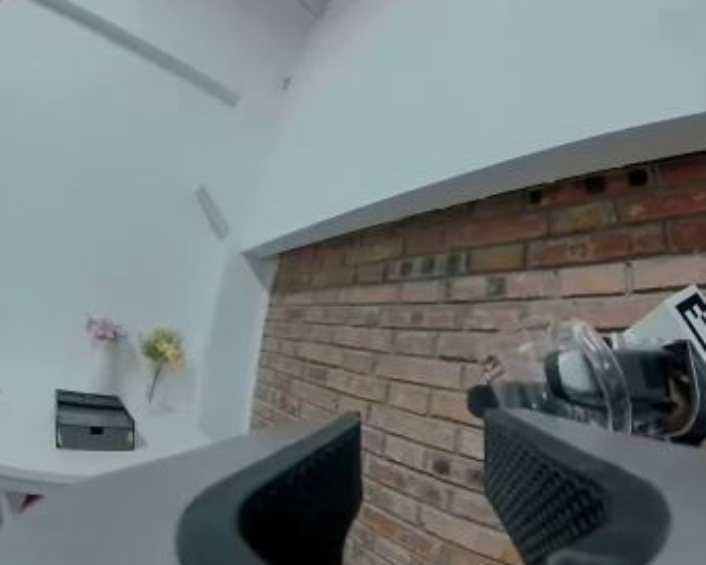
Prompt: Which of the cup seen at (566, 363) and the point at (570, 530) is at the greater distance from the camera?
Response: the cup seen at (566, 363)

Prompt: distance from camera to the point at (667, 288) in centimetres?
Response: approx. 31.0 cm

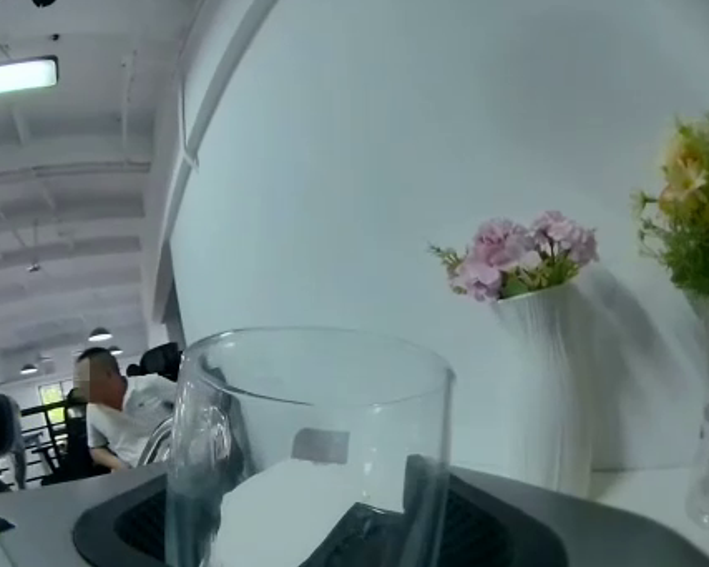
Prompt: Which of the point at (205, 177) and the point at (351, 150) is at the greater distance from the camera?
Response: the point at (205, 177)

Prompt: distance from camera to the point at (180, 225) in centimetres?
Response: approx. 147.7 cm

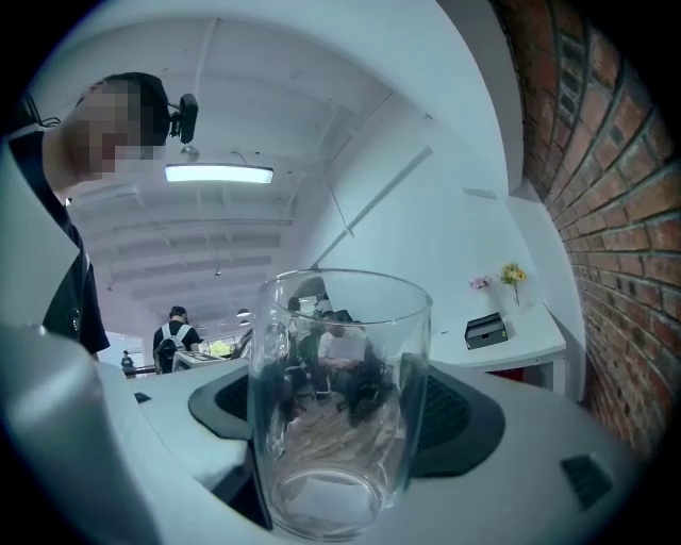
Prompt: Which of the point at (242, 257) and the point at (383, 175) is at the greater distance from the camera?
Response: the point at (242, 257)

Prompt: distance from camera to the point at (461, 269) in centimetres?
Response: approx. 100.8 cm

